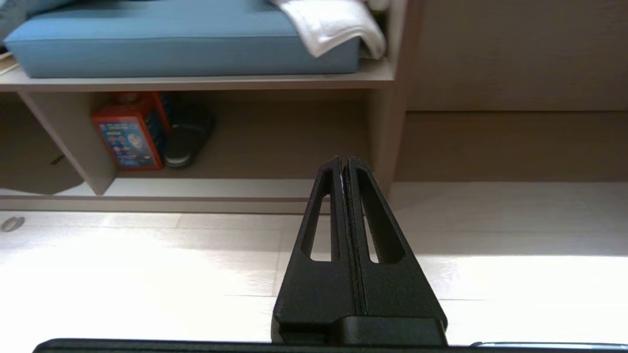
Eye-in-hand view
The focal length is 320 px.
- line length the box near x=128, y=133 to the point at x=169, y=64: 35.1 centimetres
- direct distance the point at x=130, y=273–the point at x=411, y=34: 87.1 centimetres
- 3D distance between the point at x=220, y=285 and the point at x=398, y=44: 68.5 centimetres
